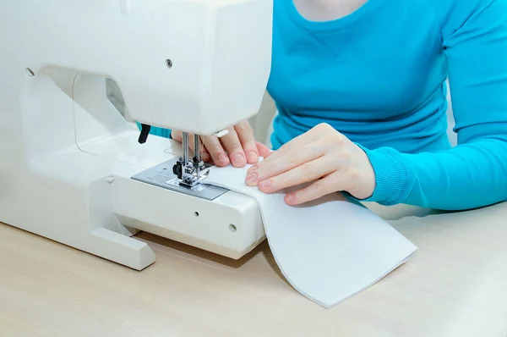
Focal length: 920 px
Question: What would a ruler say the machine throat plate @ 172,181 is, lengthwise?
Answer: Approximately 10.8 centimeters

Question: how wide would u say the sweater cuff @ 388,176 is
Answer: Approximately 7.0 centimeters

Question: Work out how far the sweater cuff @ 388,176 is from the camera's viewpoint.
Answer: Approximately 109.1 centimeters

